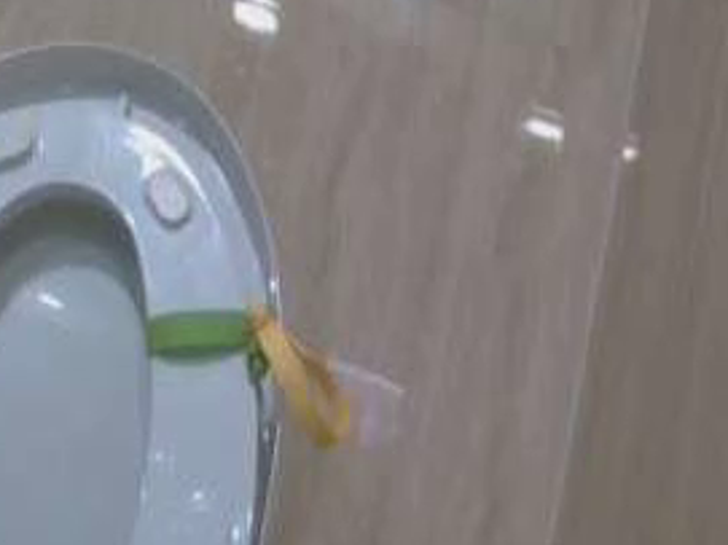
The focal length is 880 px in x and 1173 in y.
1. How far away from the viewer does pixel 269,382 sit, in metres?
Roughly 0.62 m.
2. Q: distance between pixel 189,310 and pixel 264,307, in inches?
Around 2 in.
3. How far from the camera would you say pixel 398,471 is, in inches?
Looks like 35 in.
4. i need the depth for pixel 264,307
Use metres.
Depth: 0.64 m.
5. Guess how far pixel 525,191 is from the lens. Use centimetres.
That's 96 cm.
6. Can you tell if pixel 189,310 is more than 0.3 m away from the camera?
yes
